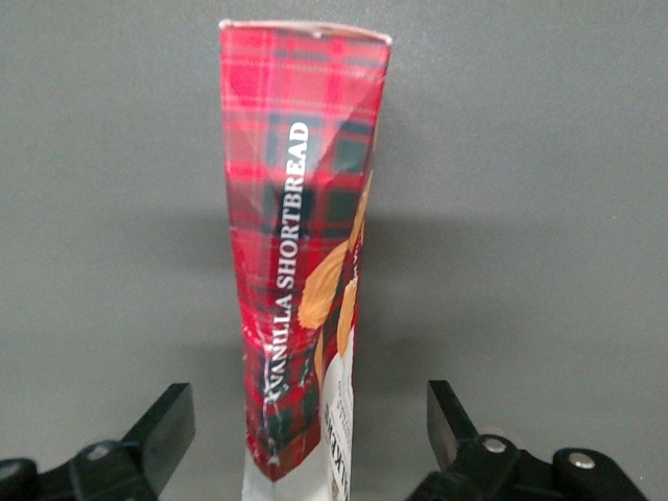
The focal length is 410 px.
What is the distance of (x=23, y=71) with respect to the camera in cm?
19.4

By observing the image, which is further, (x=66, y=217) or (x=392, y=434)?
(x=392, y=434)

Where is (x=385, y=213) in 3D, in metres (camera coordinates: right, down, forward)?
(0.025, -0.022, 0.212)

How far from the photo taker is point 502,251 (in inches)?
8.55

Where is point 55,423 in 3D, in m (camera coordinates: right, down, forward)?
(-0.176, 0.104, 0.251)

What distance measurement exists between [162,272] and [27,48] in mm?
122

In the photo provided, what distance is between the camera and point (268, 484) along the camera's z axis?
0.126 m

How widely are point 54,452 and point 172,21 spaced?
26.6 cm

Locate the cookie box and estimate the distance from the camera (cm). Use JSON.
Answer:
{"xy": [303, 271], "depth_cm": 10.8}

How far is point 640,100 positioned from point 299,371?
0.679ft

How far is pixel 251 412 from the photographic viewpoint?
0.126 metres

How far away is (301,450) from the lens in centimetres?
12.7

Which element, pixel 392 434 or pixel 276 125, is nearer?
pixel 276 125

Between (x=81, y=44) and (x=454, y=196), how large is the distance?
0.639 ft

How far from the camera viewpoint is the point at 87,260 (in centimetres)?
22.1

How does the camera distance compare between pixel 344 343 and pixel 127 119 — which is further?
pixel 127 119

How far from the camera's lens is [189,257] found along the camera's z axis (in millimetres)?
220

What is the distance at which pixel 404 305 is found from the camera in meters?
0.226
